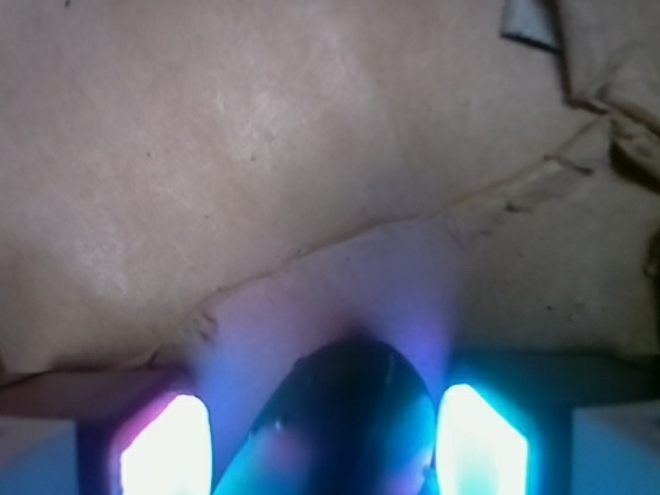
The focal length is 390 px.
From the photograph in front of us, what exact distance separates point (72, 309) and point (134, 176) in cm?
2.6

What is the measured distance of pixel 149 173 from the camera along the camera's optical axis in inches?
2.38

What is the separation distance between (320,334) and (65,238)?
46 mm

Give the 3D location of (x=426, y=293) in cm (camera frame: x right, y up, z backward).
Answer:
(1.5, -0.7, -6.2)

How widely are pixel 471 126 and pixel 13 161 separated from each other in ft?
0.244

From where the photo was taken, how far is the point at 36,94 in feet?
0.190

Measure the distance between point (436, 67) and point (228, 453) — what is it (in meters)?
0.073

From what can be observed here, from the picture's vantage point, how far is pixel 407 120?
0.058m

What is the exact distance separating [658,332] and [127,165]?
9.1 centimetres

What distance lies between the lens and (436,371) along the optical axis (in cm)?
6.4

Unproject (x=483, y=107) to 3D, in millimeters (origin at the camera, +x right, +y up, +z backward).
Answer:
(23, 21, -58)

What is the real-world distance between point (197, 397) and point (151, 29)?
0.060 meters

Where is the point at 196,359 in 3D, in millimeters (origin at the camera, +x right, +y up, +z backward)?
(-23, -19, -65)

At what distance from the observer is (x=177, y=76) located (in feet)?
0.190

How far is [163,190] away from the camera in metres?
0.061

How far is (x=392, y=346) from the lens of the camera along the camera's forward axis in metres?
0.064

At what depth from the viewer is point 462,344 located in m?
0.063

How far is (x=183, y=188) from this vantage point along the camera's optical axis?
0.199ft
